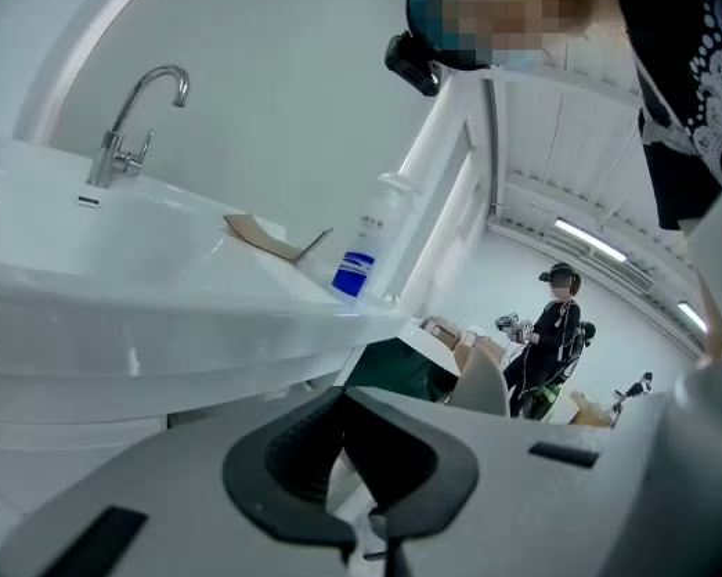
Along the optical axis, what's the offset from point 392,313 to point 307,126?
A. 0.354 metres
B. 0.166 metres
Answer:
A
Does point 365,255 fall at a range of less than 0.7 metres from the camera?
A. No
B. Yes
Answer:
B
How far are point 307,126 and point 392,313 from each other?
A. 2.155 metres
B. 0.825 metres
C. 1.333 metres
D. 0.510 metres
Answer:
B
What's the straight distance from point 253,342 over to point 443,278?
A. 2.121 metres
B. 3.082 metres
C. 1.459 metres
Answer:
B
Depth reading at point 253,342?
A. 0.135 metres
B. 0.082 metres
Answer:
A
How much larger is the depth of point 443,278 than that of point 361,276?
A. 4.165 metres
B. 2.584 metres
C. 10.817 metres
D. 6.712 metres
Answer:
B
